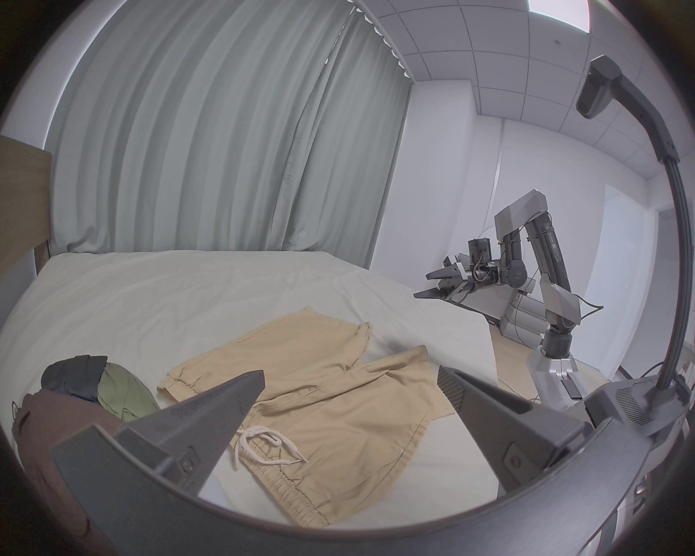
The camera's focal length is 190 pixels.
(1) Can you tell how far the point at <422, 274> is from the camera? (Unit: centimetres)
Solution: The depth is 213.4 cm.
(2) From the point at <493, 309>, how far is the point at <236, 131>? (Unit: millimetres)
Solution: Close to 3296 mm.
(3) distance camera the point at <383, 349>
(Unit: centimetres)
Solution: Around 49.3 cm.
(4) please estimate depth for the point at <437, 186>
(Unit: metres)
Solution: I'd say 1.920 m.
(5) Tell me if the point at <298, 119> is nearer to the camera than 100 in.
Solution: yep
